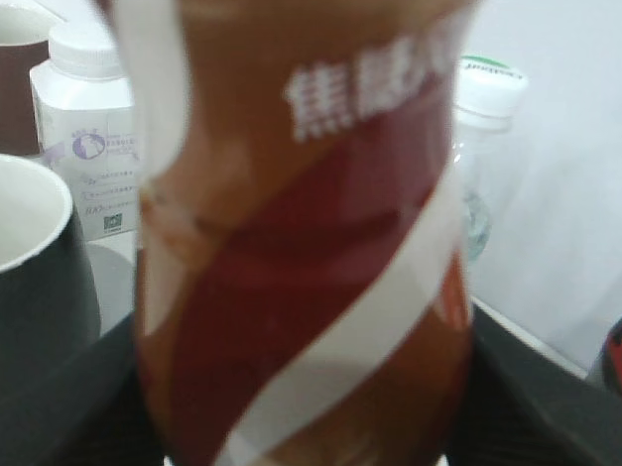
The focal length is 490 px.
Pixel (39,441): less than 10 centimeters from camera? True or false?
true
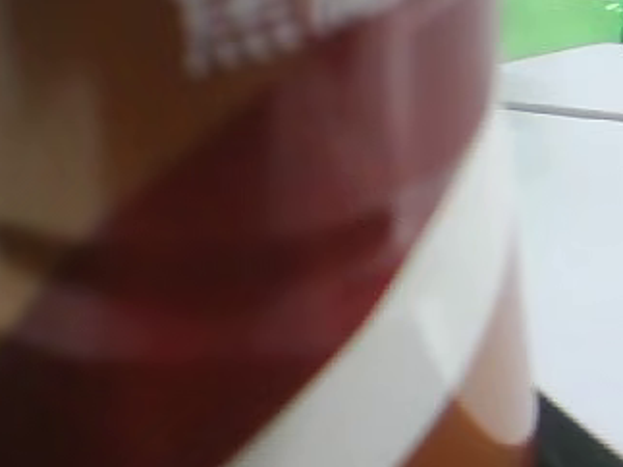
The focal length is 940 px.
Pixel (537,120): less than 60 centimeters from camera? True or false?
true
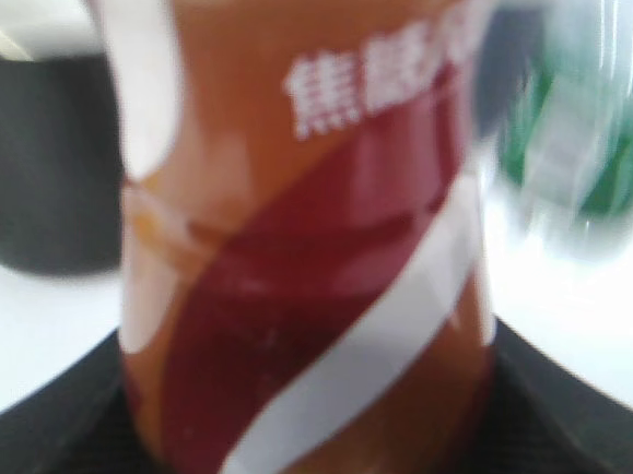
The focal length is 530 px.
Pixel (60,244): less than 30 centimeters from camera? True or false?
true
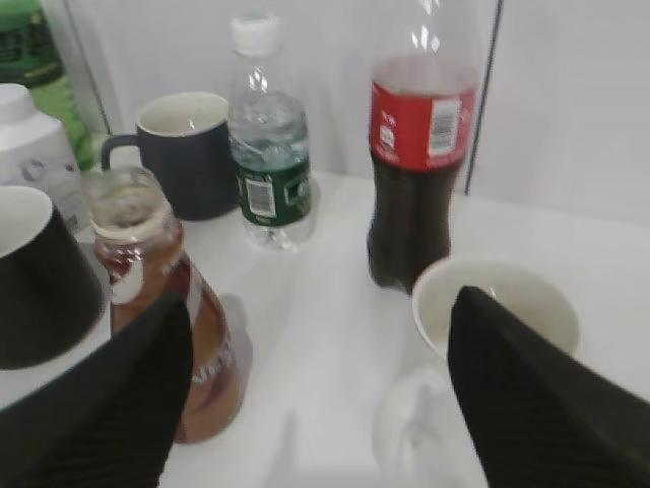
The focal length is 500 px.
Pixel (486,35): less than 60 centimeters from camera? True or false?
true
